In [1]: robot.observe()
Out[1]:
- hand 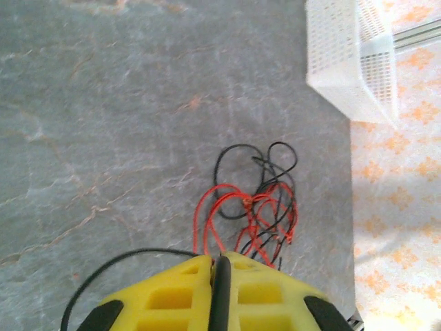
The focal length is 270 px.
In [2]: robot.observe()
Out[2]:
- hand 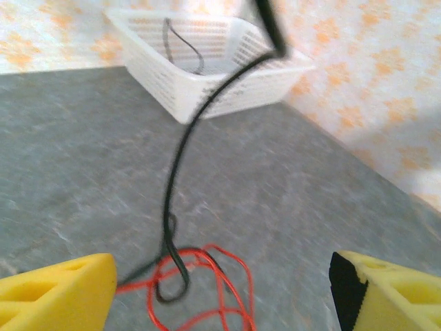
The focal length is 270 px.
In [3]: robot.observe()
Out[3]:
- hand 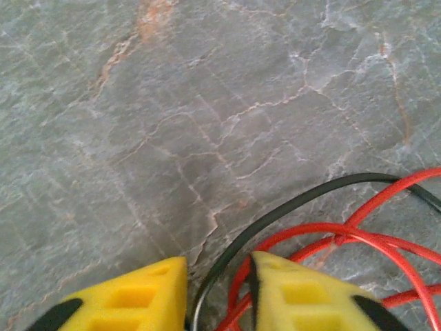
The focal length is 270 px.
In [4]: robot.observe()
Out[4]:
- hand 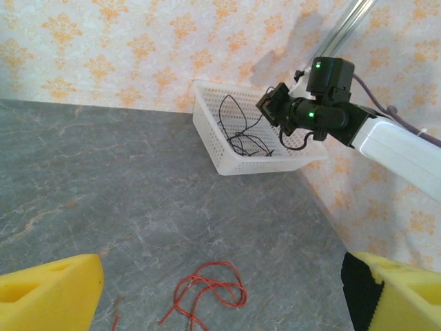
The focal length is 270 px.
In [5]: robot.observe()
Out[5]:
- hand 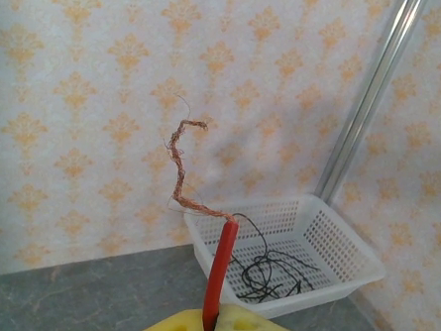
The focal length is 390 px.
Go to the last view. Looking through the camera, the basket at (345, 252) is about 0.827 m away.
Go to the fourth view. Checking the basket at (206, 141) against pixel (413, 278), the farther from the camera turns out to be the basket at (206, 141).
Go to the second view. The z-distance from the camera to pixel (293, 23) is 0.610 m.
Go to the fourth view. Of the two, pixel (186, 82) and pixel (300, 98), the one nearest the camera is pixel (300, 98).
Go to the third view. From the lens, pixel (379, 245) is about 0.091 m away.
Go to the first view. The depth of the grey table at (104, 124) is 0.220 m.
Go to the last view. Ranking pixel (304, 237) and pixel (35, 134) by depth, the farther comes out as pixel (304, 237).
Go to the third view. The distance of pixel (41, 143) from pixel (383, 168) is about 0.122 m.
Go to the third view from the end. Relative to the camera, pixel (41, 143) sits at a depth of 0.092 m.
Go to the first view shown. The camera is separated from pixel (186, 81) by 0.290 m.
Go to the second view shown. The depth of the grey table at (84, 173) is 0.326 m.
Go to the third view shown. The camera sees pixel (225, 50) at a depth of 0.096 m.
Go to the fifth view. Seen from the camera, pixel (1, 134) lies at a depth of 0.544 m.
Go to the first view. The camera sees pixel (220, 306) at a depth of 0.061 m.
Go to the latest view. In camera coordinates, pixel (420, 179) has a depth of 0.728 m.
